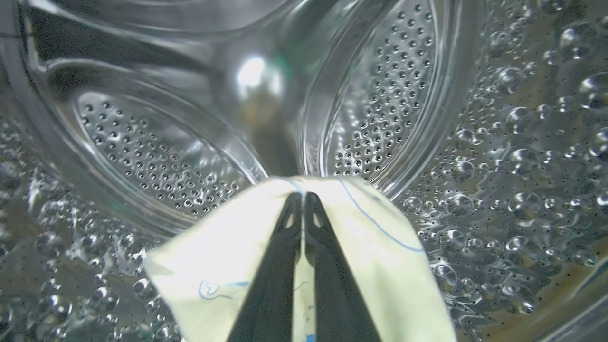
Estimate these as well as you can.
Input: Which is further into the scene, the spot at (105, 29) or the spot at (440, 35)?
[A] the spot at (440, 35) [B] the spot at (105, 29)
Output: [A] the spot at (440, 35)
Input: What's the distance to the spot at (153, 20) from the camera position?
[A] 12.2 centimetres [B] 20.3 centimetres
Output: [B] 20.3 centimetres
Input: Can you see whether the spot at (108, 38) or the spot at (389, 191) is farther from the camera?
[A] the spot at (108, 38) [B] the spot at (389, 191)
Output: [B] the spot at (389, 191)
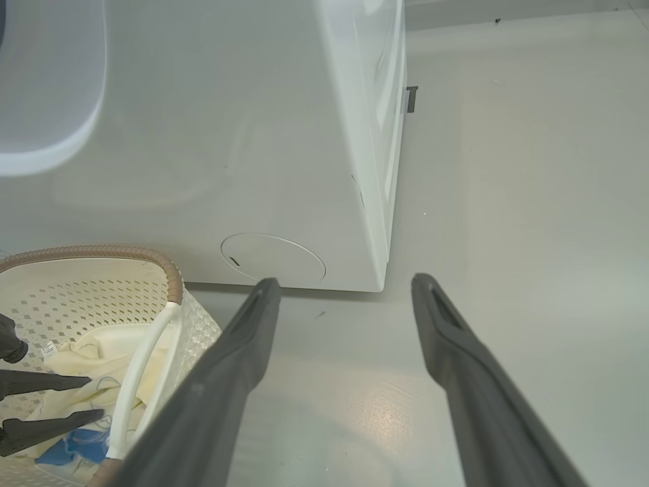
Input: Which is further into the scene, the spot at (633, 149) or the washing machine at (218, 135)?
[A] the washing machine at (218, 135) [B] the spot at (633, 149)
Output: [B] the spot at (633, 149)
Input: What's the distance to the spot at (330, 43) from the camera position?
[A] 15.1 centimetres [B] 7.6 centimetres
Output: [A] 15.1 centimetres
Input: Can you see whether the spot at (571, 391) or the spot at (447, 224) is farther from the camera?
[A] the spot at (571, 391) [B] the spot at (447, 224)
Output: [B] the spot at (447, 224)
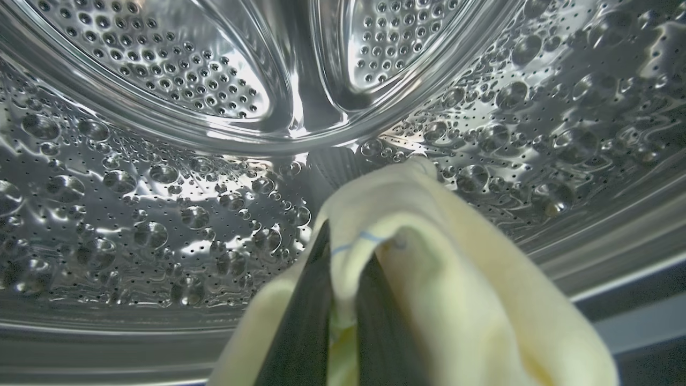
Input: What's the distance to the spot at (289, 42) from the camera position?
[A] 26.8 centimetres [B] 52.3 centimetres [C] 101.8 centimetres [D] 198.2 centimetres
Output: [A] 26.8 centimetres
